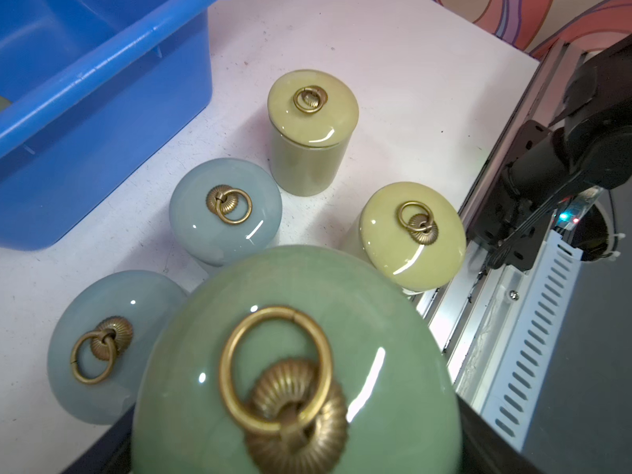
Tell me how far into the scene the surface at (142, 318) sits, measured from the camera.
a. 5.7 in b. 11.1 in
a. 5.7 in
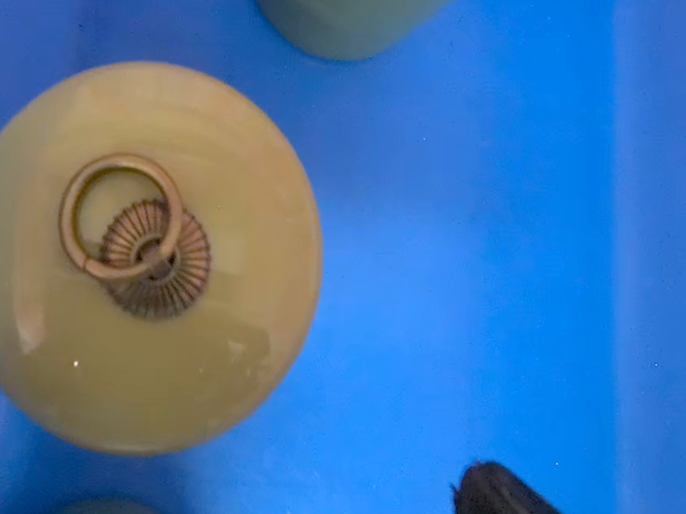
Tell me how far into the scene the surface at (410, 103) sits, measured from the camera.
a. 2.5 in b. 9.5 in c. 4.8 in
b. 9.5 in
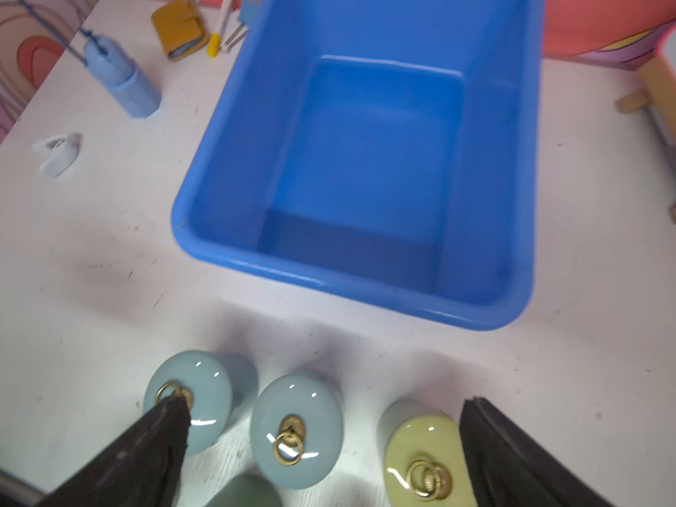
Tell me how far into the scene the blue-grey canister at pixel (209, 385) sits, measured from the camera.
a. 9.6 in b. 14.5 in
a. 9.6 in
